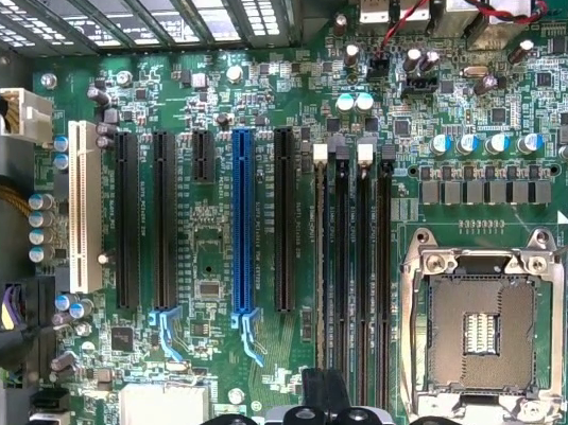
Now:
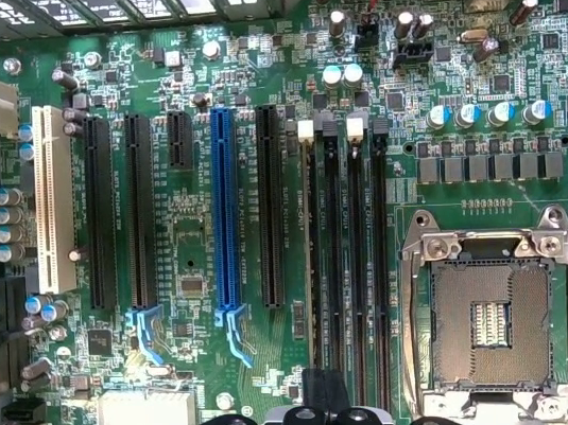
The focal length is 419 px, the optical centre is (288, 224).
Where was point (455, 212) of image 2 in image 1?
[453, 231]
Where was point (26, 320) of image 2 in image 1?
[56, 316]
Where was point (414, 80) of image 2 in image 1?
[420, 109]
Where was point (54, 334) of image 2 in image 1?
[80, 330]
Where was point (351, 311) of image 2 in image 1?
[355, 317]
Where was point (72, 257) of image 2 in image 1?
[101, 259]
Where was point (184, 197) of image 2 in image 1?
[204, 208]
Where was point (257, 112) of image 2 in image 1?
[275, 134]
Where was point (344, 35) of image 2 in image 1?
[357, 65]
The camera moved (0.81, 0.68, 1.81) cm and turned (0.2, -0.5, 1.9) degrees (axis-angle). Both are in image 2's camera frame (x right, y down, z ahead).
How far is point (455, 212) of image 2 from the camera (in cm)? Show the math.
Same point in image 1: (453, 231)
Lens distortion: small
Without the rotation = (453, 231) rotated by (-0.2, 0.5, -1.9) degrees = (457, 227)
Shift in y = 227 - 212 = 15 px
Pixels from centre = 227 - 224 = 3 px
Depth = (focal length × move down - pixels from centre × move ahead) / shift = (419 × 0.68 - 3 × 1.81) / 15 = (284.92 - 5.43) / 15 = 279.49 / 15 = 18.6 cm
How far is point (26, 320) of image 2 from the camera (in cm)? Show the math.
Same point in image 1: (56, 316)
Lens distortion: small
Without the rotation = (56, 316) rotated by (-0.2, 0.5, -1.9) degrees = (64, 325)
Shift in x = 64 - 26 = 38 px
Pixels from centre = 64 - 288 = -224 px
Depth = (focal length × move right - pixels from centre × move ahead) / shift = (419 × 0.81 - (-224) × 1.81) / 38 = (339.39 - (-405.44)) / 38 = 744.83 / 38 = 19.6 cm
